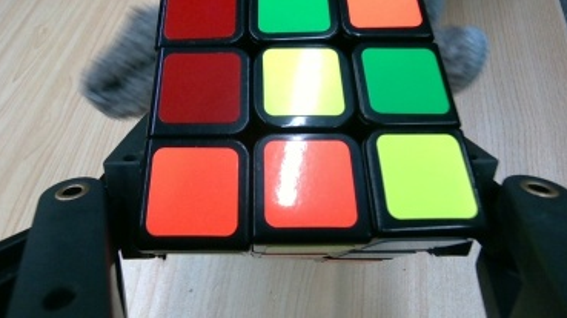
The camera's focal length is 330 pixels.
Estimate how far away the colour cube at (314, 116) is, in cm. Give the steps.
Actual size ≈ 6.8 cm
Edge pixels: (149, 116), (457, 116)
Size in pixels = 457 - 149 = 308 px
Distance from the camera = focal length * actual size / size in pixels = 330 * 6.8 / 308 = 7.3 cm
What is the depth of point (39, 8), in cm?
34.8
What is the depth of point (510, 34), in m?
0.207
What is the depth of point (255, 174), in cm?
6.8
